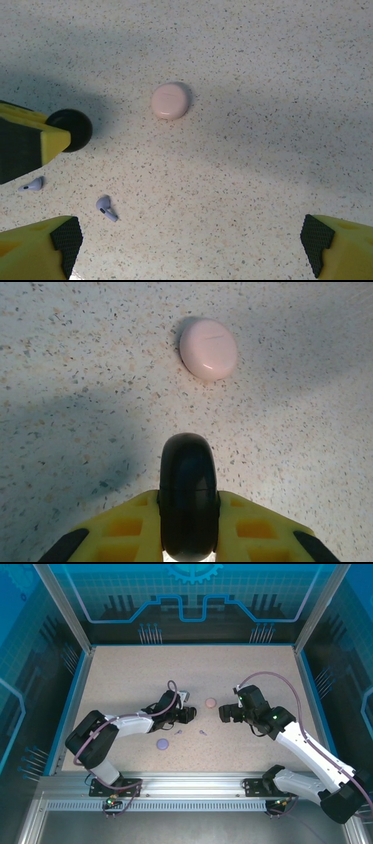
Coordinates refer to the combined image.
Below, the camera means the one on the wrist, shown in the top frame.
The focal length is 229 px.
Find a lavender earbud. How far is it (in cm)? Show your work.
Location: (106, 208)
Edge pixels: (101, 197), (109, 218)
Size in pixels = √((109 - 101)² + (218 - 197)²) = 22 px
Actual size ≈ 2.7 cm
Distance from the camera = focal length × actual size / size in pixels = 229 × 2.7 / 22 = 28.1 cm
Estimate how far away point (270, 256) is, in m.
0.249
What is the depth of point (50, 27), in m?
0.365
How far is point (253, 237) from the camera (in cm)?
25.6
